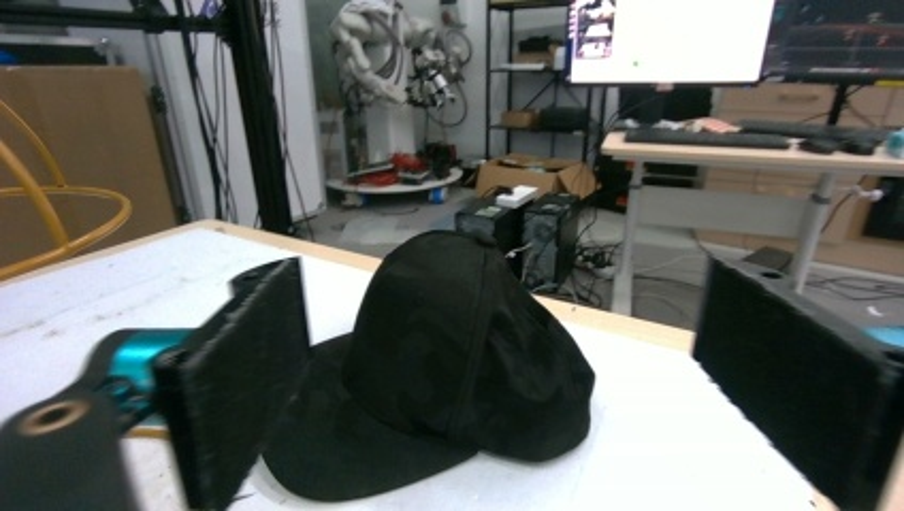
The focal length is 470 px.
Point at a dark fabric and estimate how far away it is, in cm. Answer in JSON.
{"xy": [465, 369], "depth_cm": 28.5}
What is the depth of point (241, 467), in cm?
6.8
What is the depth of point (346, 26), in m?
2.743
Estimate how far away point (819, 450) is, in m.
0.067
